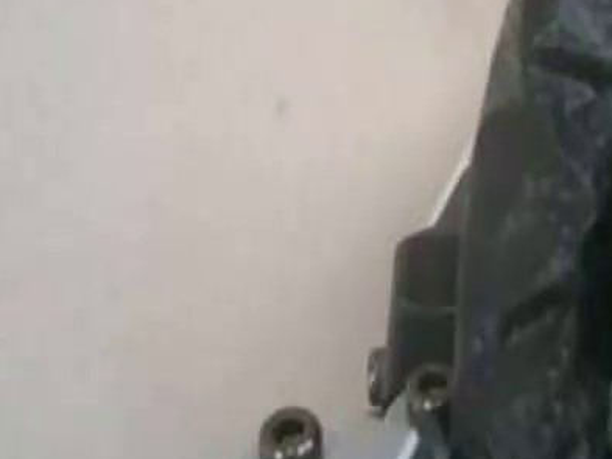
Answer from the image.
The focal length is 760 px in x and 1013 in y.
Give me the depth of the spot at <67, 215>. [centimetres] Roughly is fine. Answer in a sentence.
The camera is separated from the spot at <67, 215> by 34cm.
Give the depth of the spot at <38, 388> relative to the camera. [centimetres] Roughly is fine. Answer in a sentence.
The distance from the camera to the spot at <38, 388> is 38cm.
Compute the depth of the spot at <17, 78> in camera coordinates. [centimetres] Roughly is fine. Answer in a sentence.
In this image, the depth of the spot at <17, 78> is roughly 32cm.
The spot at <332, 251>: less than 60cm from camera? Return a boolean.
true
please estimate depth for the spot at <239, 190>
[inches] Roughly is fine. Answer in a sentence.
The depth of the spot at <239, 190> is 14in.
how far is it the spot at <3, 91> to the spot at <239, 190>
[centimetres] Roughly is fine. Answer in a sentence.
The real-world distance between the spot at <3, 91> and the spot at <239, 190> is approximately 10cm.
